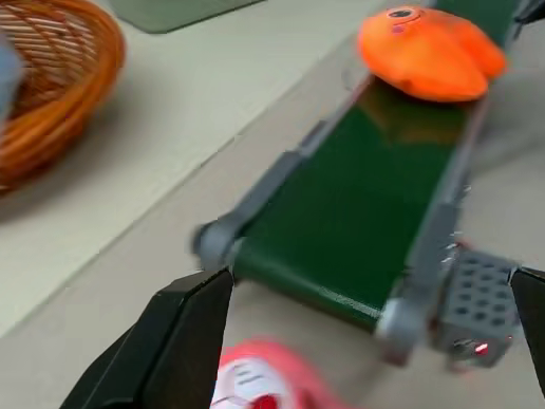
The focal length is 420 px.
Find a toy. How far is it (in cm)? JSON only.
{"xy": [426, 53], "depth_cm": 28.6}
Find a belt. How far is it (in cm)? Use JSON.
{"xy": [361, 206], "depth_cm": 22.8}
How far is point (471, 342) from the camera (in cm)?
22.5
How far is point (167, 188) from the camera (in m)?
0.324
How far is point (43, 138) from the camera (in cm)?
26.2
